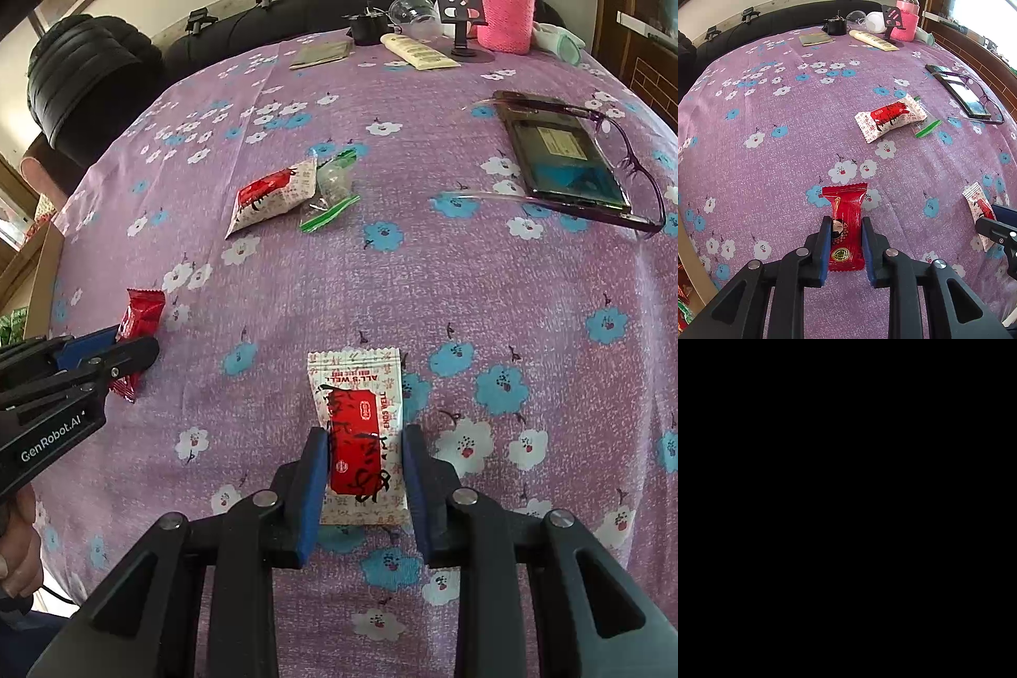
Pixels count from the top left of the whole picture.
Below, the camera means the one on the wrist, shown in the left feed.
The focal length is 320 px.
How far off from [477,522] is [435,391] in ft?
0.218

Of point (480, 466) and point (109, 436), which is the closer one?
point (480, 466)

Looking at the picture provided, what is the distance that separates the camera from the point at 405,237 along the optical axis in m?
0.160

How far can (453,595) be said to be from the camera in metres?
0.087

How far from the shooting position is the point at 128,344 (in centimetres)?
14.9

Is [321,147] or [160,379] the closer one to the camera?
[160,379]

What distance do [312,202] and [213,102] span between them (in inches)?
13.82

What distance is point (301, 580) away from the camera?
0.104 metres

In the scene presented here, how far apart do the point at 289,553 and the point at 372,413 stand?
0.067 m

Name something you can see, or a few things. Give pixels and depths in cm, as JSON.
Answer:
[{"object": "red label", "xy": [361, 433], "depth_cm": 11.6}]

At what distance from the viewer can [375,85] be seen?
0.246 meters

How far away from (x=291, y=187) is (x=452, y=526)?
0.572ft

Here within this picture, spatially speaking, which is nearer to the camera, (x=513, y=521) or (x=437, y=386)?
(x=513, y=521)

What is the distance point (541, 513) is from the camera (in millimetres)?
91

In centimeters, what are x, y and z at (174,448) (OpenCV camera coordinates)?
(-8.6, 5.5, 14.3)

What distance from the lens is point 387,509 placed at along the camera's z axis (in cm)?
10.6

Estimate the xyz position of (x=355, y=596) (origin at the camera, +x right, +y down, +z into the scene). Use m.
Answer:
(0.004, 0.102, 0.097)

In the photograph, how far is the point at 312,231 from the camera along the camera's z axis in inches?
6.97
